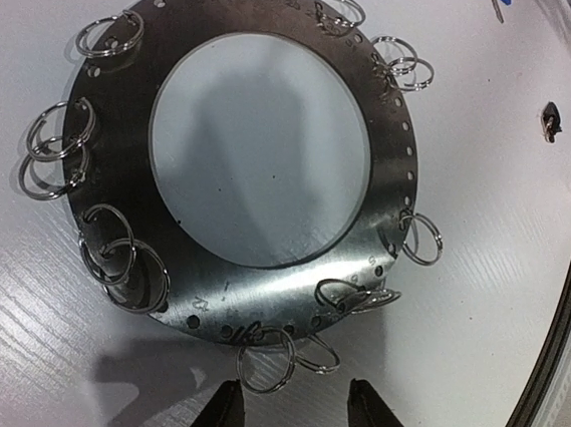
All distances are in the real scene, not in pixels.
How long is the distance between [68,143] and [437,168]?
154mm

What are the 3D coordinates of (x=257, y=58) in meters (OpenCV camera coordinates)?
(-0.010, -0.056, 0.117)

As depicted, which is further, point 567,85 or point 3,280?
point 567,85

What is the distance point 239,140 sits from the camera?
0.112 m

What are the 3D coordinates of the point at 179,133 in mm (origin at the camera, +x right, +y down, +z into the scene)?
(-34, -25, 104)

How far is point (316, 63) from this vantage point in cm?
12.8

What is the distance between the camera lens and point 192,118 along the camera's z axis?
0.106 metres

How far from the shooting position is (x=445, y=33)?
0.169m

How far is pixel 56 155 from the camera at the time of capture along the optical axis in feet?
0.283

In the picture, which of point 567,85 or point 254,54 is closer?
point 254,54

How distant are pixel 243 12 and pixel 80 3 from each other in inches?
2.37

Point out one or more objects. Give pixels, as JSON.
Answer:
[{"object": "keyring", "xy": [129, 242]}]

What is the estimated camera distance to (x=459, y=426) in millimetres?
163

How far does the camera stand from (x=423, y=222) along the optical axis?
149mm

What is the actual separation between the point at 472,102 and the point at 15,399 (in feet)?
0.825

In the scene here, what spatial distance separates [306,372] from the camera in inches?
4.71

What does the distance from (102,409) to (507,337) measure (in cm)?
22.8
